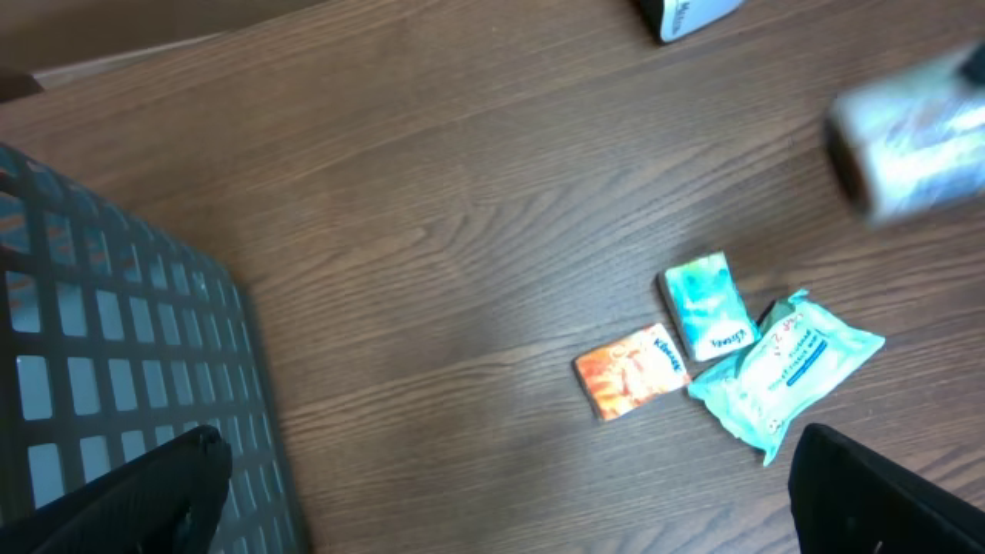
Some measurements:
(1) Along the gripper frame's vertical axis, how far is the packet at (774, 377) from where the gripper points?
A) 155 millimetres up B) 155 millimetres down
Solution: B) 155 millimetres down
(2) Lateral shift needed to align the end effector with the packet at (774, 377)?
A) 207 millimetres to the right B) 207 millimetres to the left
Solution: A) 207 millimetres to the right
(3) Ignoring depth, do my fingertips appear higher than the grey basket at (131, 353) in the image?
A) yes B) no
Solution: B) no
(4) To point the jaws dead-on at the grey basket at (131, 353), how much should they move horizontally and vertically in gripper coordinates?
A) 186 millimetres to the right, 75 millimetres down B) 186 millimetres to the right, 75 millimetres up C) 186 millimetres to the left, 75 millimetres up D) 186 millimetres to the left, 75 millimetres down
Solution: D) 186 millimetres to the left, 75 millimetres down
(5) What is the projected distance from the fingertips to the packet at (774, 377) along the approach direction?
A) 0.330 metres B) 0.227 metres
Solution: B) 0.227 metres
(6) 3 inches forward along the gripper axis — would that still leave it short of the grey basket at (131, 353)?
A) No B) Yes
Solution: B) Yes
